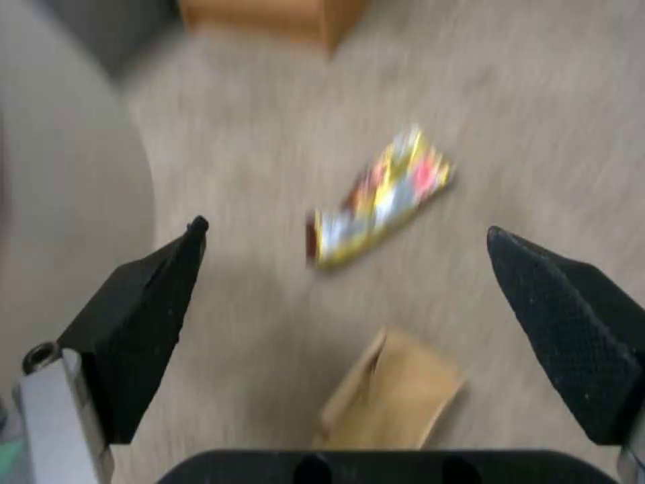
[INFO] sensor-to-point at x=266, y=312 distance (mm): 323
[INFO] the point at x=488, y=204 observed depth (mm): 340
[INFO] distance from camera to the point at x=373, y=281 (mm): 319
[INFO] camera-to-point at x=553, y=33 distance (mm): 468
